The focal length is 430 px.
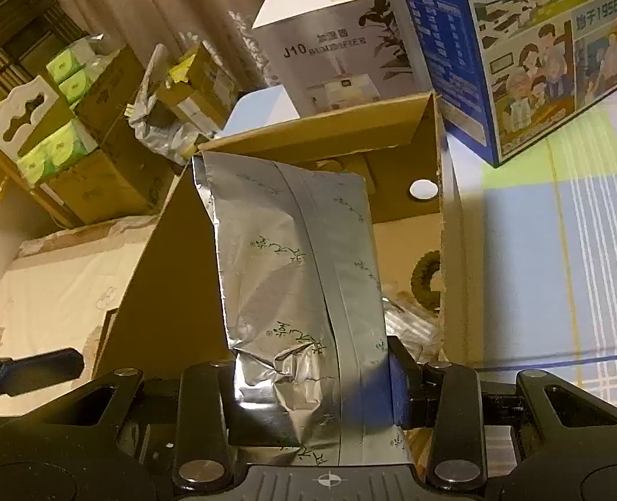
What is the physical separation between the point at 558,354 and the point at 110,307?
0.947 metres

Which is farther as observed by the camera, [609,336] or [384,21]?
[384,21]

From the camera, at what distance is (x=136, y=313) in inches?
11.55

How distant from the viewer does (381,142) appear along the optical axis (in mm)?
323

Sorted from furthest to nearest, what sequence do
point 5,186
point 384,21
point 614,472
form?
point 5,186
point 384,21
point 614,472

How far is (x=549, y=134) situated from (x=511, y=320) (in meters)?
0.212

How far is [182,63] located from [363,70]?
82.3cm

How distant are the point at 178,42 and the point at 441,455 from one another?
1744 millimetres

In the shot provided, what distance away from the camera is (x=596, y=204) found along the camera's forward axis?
0.319m

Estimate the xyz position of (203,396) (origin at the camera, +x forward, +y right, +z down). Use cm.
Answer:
(8.2, -2.1, 2.9)

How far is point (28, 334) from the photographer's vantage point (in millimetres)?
1061

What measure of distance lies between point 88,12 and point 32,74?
36.6cm

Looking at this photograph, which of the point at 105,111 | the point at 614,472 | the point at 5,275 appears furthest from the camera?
the point at 5,275

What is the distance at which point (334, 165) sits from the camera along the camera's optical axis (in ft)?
1.157

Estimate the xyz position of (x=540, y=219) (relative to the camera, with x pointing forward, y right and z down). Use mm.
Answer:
(337, 200, -26)

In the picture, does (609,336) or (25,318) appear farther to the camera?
(25,318)

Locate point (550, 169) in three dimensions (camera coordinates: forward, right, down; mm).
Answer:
(360, 228, -76)

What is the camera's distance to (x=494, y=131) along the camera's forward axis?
1.169ft

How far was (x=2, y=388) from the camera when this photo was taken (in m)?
0.178

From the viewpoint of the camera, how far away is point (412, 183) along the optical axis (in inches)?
14.29

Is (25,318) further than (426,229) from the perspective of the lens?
Yes

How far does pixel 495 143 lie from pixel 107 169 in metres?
0.986

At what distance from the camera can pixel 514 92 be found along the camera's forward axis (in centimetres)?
33.4
